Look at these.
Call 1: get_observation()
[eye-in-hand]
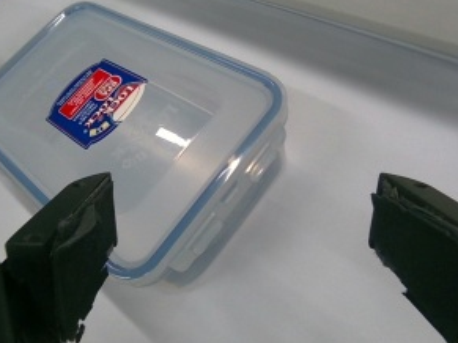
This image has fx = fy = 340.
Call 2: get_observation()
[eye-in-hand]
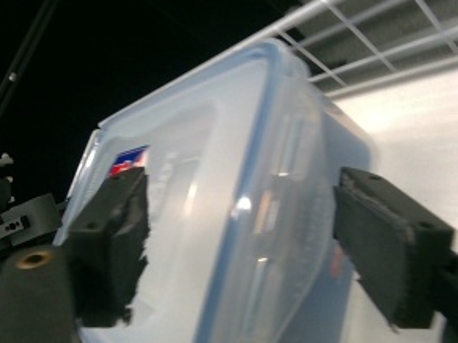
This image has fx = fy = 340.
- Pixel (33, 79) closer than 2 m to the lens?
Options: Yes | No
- Yes
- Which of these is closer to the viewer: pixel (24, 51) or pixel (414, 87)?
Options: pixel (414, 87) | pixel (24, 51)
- pixel (414, 87)
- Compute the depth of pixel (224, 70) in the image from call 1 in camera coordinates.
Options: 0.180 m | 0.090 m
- 0.180 m
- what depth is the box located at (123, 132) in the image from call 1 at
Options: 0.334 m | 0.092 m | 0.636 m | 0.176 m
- 0.176 m
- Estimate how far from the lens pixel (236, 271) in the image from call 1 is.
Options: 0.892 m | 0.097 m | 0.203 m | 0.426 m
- 0.203 m
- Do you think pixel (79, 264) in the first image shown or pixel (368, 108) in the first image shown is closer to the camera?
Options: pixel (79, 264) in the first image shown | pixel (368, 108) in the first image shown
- pixel (79, 264) in the first image shown
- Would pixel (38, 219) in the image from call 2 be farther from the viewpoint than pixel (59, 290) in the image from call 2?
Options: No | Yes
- Yes
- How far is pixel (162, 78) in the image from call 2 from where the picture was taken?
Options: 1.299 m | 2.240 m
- 1.299 m
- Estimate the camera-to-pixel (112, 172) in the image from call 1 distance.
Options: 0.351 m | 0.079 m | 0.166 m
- 0.166 m
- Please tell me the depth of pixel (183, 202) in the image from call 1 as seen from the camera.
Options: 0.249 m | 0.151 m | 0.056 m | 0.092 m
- 0.151 m
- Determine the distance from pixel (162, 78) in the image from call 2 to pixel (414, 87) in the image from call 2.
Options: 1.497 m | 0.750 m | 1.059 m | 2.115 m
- 1.059 m
